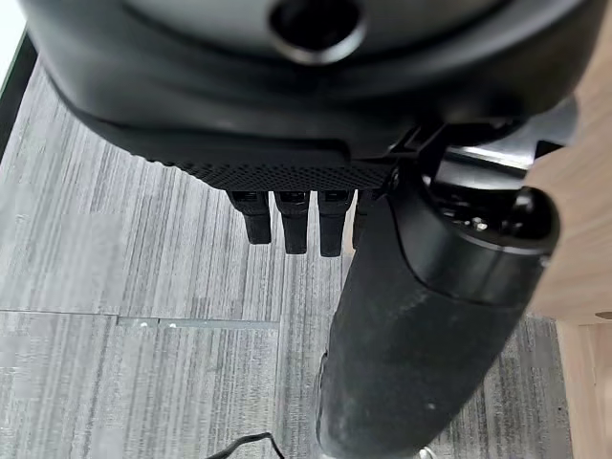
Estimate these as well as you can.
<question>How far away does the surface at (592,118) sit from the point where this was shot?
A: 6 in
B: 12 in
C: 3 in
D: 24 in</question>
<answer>A</answer>
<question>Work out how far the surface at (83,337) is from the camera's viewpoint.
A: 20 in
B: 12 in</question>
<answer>A</answer>
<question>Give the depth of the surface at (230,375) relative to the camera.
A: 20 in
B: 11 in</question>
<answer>A</answer>
